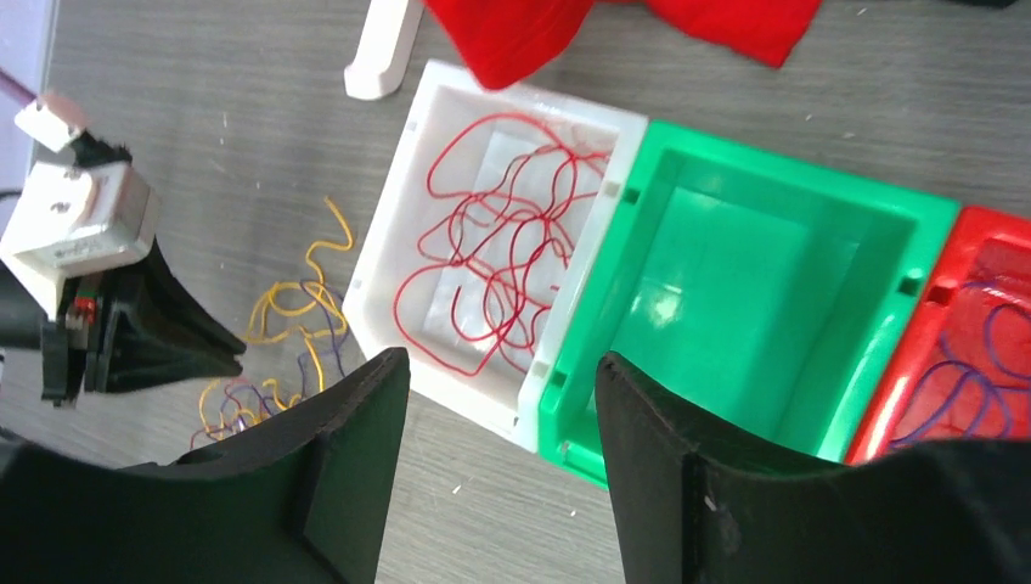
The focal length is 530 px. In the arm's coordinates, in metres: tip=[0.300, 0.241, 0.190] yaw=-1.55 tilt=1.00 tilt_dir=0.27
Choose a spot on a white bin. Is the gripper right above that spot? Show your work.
White bin: pixel (524, 273)
Where the gripper would land: (579, 353)
Error right in the image: about -0.051 m
Error up in the image: about 0.047 m
Image right, in the arm's axes = (cos(yaw), sin(yaw)) = (cos(-1.55), sin(-1.55)) = (0.021, -1.000)
Image up, in the arm's axes = (-sin(yaw), cos(yaw)) = (1.000, 0.021)
Move = error right * image right + error up * image up = -0.051 * (0.021, -1.000) + 0.047 * (1.000, 0.021) = (0.046, 0.052) m
Goal = tip + move = (0.300, 0.241) + (0.046, 0.052) = (0.346, 0.293) m
Distance to move = sqrt(0.046^2 + 0.052^2) = 0.069 m
Lined up (within 0.02 m)? 0.069 >= 0.02, so no
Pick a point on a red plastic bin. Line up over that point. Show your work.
Red plastic bin: pixel (953, 388)
Where the gripper would land: (579, 353)
Error right in the image: about 0.166 m
Error up in the image: about -0.018 m
Image right, in the arm's axes = (cos(yaw), sin(yaw)) = (cos(-1.55), sin(-1.55)) = (0.021, -1.000)
Image up, in the arm's axes = (-sin(yaw), cos(yaw)) = (1.000, 0.021)
Move = error right * image right + error up * image up = 0.166 * (0.021, -1.000) + (-0.018) * (1.000, 0.021) = (-0.015, -0.166) m
Goal = tip + move = (0.300, 0.241) + (-0.015, -0.166) = (0.285, 0.075) m
Distance to move = sqrt((-0.015)^2 + (-0.166)^2) = 0.167 m
Lined up before the move (within 0.02 m)? 0.167 >= 0.02, so no
